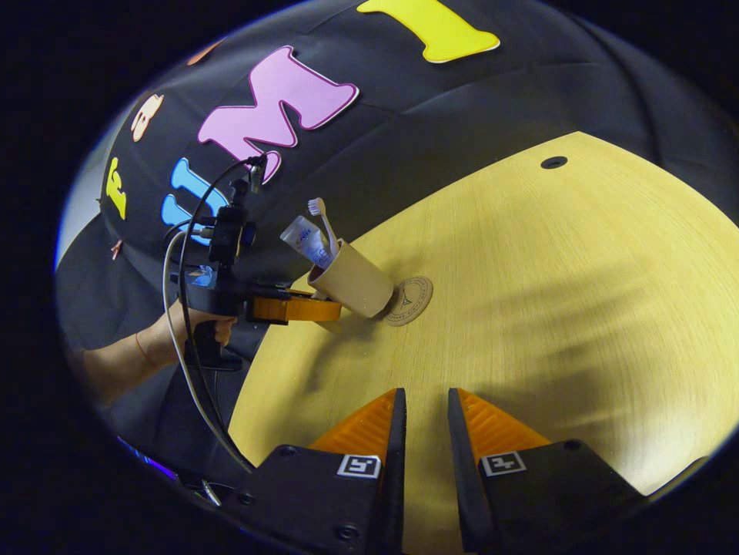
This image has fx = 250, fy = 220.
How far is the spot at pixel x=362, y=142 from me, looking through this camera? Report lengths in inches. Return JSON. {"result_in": 18.8}
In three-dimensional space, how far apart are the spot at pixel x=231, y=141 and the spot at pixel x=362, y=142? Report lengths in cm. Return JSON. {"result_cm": 34.1}
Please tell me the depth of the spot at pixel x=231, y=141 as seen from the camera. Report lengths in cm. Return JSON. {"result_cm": 45.8}
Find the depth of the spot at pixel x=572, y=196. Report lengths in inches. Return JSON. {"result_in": 9.3}
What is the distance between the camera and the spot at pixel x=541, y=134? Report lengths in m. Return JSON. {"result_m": 0.368}
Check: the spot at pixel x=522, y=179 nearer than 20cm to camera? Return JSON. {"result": false}
